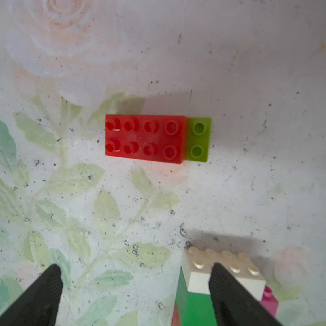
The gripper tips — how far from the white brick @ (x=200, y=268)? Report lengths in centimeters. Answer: roughly 9.6 cm
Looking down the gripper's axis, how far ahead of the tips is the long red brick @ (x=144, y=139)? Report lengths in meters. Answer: roughly 0.073 m
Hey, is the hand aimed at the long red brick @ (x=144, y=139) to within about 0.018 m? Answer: no
